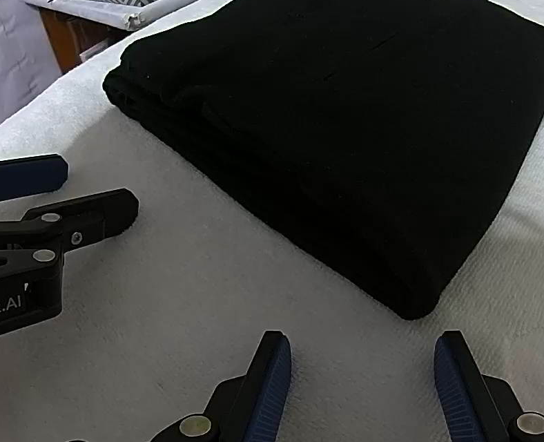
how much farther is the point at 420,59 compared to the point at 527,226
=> About 3.6cm.
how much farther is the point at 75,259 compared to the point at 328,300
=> About 3.2cm.
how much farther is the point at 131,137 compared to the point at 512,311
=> About 9.5cm.
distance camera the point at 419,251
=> About 11.2cm.
